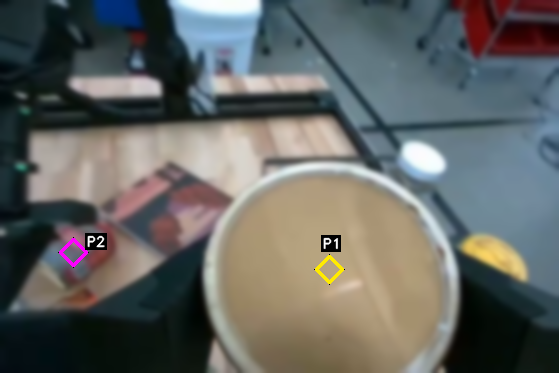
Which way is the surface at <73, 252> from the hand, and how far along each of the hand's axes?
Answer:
0.285 m to the left, 0.168 m down, 0.271 m forward
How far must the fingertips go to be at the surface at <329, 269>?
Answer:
0.030 m
